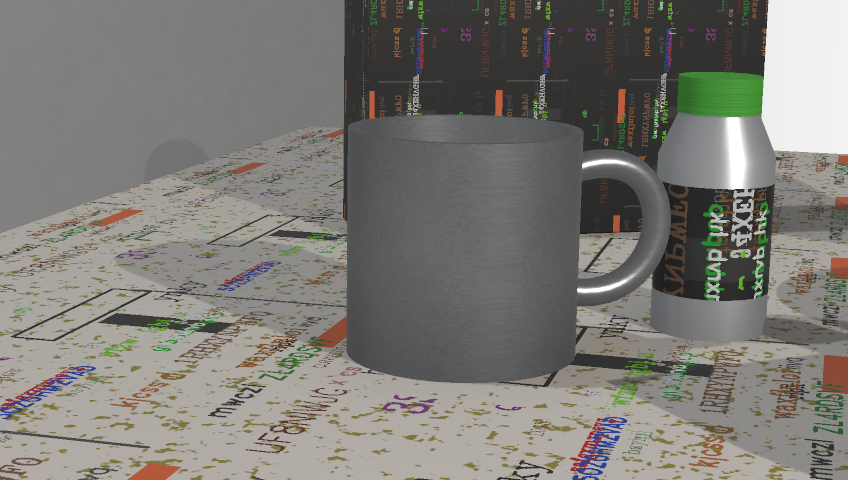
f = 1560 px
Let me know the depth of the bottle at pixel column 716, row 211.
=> 54.6 centimeters
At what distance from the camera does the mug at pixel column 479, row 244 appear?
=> 49.0 centimeters
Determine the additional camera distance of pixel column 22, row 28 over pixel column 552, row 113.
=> 292.9 centimeters
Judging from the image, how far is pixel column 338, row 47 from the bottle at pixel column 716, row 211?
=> 403.3 centimeters
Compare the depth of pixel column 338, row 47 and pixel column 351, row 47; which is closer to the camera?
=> Pixel column 351, row 47
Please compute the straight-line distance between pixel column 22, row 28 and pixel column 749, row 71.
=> 313.8 centimeters
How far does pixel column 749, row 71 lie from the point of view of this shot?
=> 75.3 centimeters
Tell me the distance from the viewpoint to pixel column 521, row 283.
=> 49.7 centimeters
